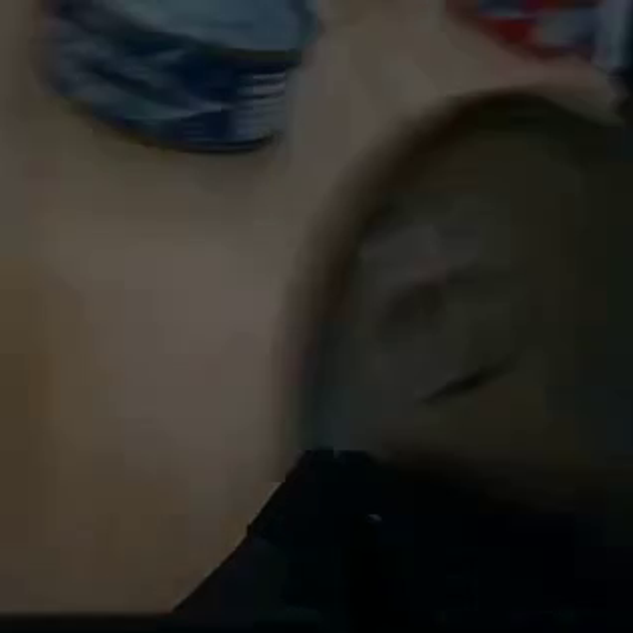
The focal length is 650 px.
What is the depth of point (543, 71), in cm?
36.3
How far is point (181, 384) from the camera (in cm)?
13.7
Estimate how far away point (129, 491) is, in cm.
11.7
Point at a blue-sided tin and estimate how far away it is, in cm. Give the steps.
Position in the image: (175, 67)
Edge pixels: (49, 75), (290, 75)
Apparent size = 290 − 49 = 241 px
True size ≈ 7.0 cm
Depth = focal length × true size / apparent size = 650 × 7.0 / 241 = 18.9 cm
